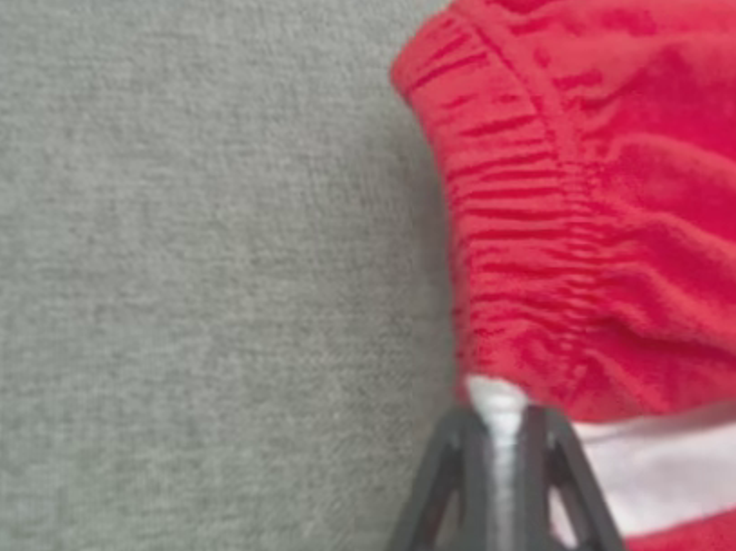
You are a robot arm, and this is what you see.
How far is point (688, 506) from where the picture was taken? Report lengths in mm. Roughly is fine.
Roughly 102 mm.
How far off is point (149, 295) from whoever took this picture? Report lengths in mm. Roughly is fine.
About 133 mm from the camera.
How far is point (277, 120) from me, looking through this camera? Report lengths in mm. Roughly is fine.
It's 162 mm away.
dist point (342, 248) to point (688, 506)? Report lengths in mm. Roughly is fine.
I get 68 mm.
Does point (248, 481) sit beyond the 200 mm mark from the camera? Write 1 for yes and 0 for no.
0
